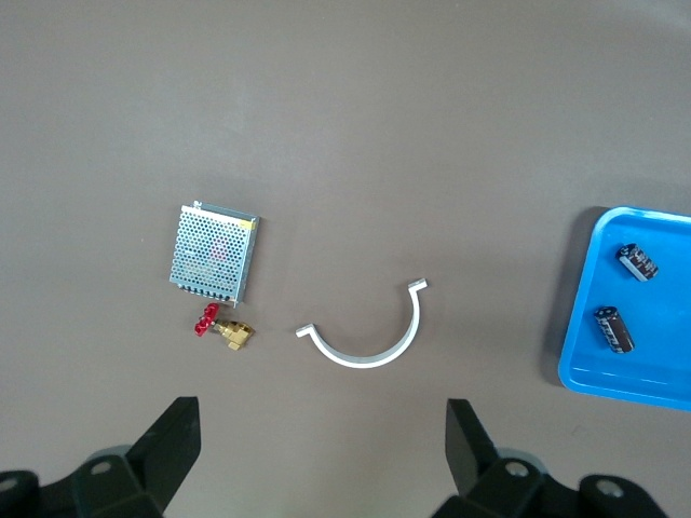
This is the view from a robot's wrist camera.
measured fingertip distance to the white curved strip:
45cm
